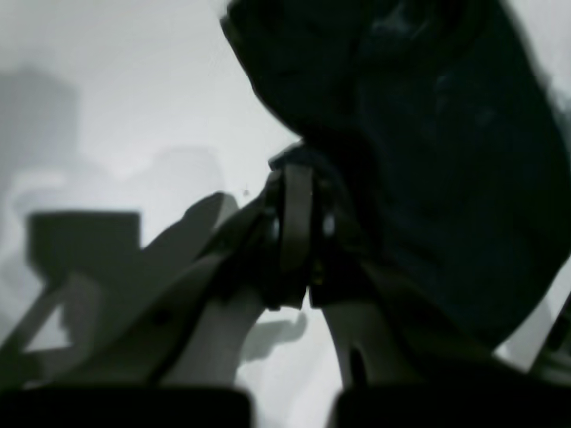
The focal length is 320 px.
camera distance difference the spot at pixel (333, 119) vs the spot at pixel (23, 318) - 2.6 in
farther from lens, the spot at pixel (141, 140) or the t-shirt @ (439, 148) - The t-shirt @ (439, 148)
the spot at pixel (114, 80) z distance from camera - 6.5 in
camera range to the spot at pixel (284, 55) - 7.9 in
distance camera to the spot at pixel (311, 411) - 8.3 in
the spot at pixel (75, 155) depth - 6.2 in
